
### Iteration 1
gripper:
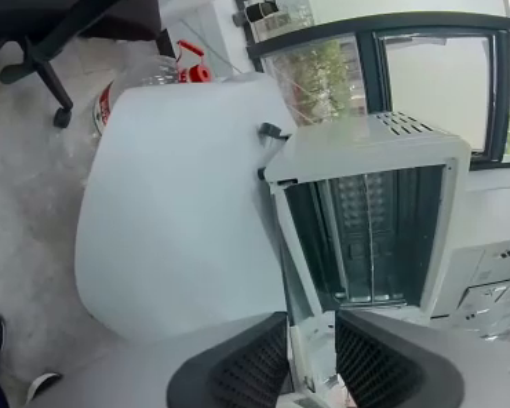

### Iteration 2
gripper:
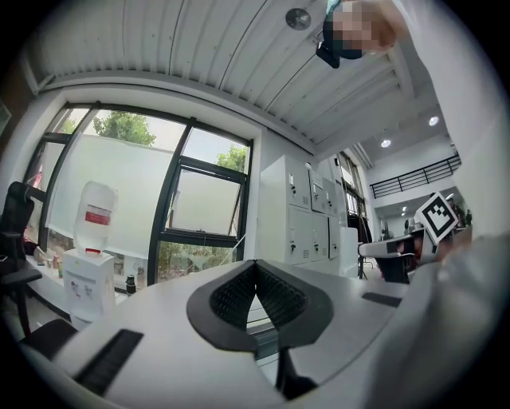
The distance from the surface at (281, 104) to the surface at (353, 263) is 247.3 centimetres.
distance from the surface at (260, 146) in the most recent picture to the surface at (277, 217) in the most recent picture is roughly 108.2 centimetres
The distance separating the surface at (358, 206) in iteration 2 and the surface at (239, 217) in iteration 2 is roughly 516.8 centimetres.
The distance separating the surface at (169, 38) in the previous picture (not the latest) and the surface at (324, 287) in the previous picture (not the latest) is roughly 132.4 centimetres.
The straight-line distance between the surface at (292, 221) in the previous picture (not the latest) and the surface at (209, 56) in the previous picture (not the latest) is 102.7 centimetres.
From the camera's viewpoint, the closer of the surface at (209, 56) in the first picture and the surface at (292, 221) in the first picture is the surface at (292, 221) in the first picture.
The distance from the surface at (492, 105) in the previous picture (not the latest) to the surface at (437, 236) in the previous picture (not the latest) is 148.0 centimetres.
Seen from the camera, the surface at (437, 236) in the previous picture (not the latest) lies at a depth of 22.6 centimetres.
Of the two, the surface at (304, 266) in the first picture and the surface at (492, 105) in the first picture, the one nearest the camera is the surface at (304, 266) in the first picture.
